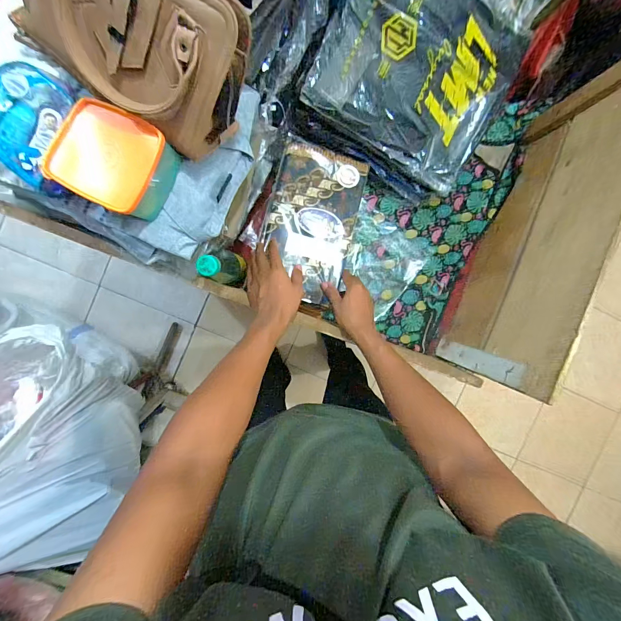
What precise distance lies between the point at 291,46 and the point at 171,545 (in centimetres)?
66.2

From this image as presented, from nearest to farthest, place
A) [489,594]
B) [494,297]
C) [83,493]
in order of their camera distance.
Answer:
1. [489,594]
2. [83,493]
3. [494,297]

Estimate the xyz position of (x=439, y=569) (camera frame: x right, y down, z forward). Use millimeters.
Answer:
(85, 170, 209)

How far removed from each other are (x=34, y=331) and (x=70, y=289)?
867 mm

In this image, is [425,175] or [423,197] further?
[423,197]

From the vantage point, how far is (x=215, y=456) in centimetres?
33.2

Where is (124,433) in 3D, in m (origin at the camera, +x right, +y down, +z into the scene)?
(-0.386, 0.255, 0.661)

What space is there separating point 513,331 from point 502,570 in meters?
0.47

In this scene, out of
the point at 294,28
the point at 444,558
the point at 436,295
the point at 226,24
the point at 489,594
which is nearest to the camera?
the point at 489,594

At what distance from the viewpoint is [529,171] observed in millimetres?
687

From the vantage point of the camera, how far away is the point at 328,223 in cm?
63.5

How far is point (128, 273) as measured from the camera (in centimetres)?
125.6

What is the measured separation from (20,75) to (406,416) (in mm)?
649

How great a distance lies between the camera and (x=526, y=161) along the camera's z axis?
2.309 ft

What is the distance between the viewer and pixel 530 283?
58.1cm

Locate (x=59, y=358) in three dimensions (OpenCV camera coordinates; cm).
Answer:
(-43.2, 8.3, 54.8)

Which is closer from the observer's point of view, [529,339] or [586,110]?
[529,339]

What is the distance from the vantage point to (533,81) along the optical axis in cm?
81.3

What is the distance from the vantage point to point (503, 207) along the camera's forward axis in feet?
2.39

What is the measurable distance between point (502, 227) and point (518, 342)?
0.29 metres

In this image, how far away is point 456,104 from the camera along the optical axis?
1.923 feet

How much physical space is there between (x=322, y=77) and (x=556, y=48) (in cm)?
63.7

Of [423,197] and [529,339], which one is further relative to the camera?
[423,197]
